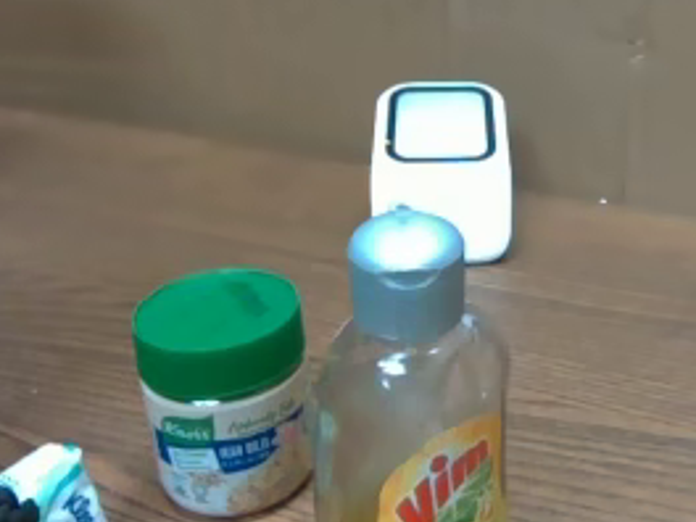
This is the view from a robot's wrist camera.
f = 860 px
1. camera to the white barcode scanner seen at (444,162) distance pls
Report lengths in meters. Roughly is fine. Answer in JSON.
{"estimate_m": 0.55}
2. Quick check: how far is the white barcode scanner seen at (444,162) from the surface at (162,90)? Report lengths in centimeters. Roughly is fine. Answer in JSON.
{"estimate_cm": 39}
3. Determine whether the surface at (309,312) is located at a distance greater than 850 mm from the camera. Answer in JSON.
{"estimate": false}
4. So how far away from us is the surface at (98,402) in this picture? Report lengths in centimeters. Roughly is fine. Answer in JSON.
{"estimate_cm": 46}
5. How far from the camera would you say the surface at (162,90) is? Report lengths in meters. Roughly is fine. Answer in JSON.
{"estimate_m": 0.85}
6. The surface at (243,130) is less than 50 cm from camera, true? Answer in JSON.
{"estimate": false}
